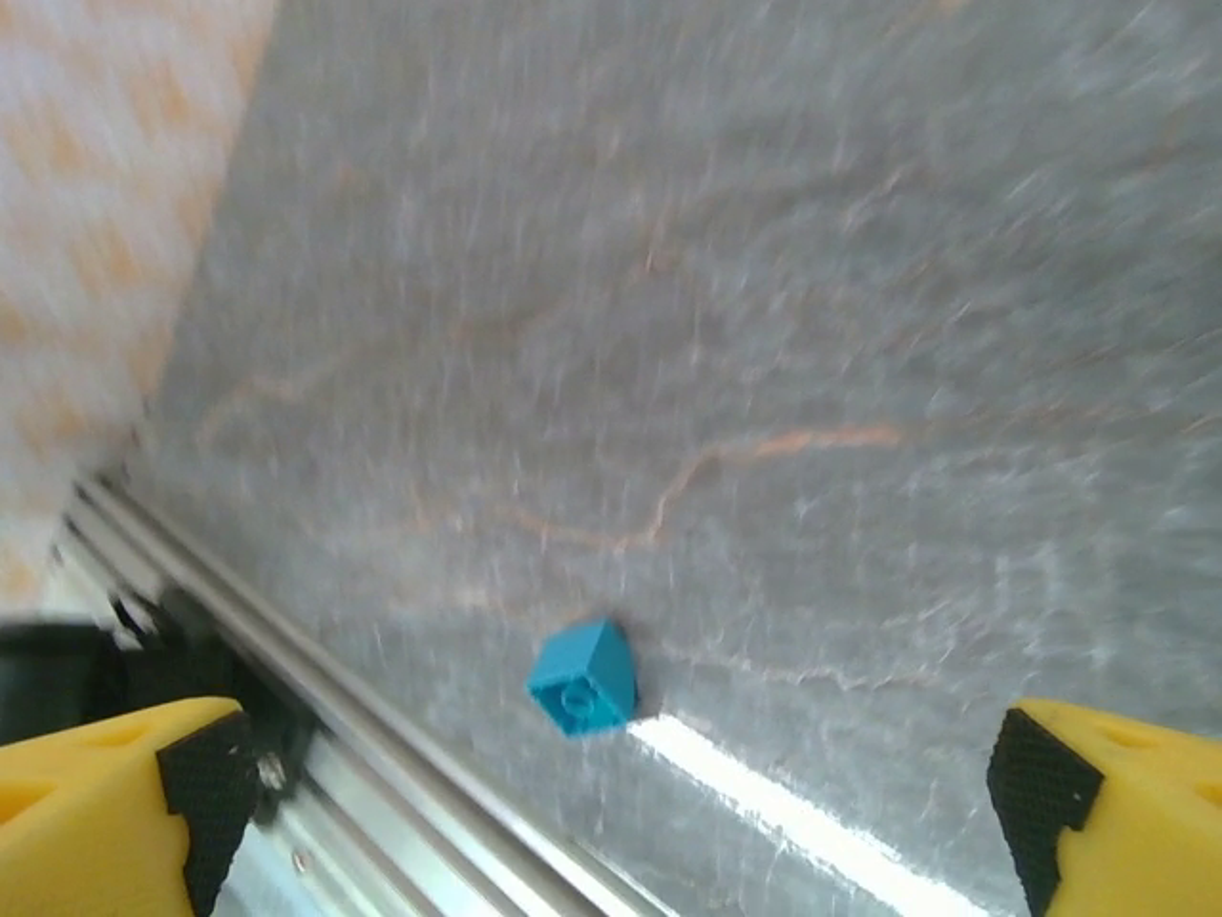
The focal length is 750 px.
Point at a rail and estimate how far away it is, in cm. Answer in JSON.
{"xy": [365, 715], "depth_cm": 38.9}
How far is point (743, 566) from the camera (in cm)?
28.2
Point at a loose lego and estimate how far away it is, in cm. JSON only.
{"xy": [583, 677], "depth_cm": 28.8}
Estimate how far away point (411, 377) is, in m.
0.414
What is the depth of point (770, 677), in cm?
26.8
